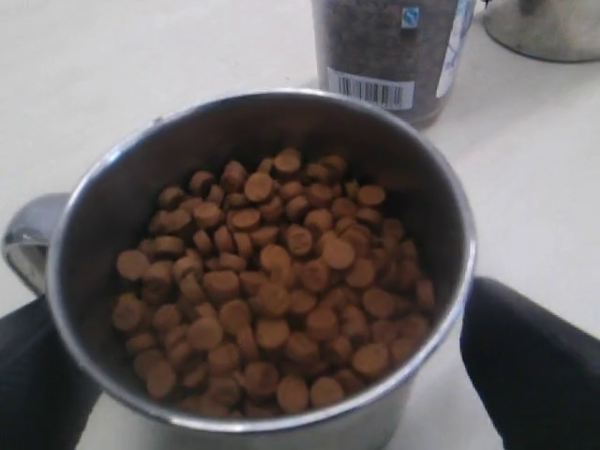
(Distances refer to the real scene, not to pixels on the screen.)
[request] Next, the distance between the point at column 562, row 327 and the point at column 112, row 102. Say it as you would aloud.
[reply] twenty-three centimetres
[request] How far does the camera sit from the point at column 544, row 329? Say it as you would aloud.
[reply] nine centimetres
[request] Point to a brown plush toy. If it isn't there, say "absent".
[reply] absent
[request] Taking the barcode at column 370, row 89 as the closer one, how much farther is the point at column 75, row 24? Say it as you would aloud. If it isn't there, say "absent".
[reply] eleven centimetres
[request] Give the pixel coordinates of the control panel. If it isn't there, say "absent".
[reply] absent
